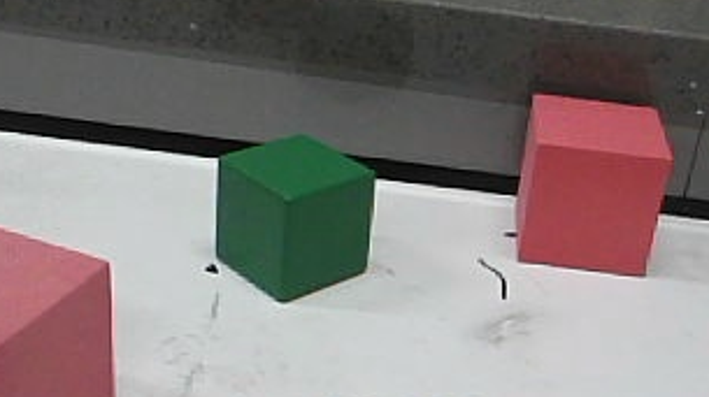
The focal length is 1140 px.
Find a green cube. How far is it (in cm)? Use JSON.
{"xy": [291, 198], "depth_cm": 45.2}
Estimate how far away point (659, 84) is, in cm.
55.4
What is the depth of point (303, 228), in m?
0.462
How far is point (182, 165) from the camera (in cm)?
57.7
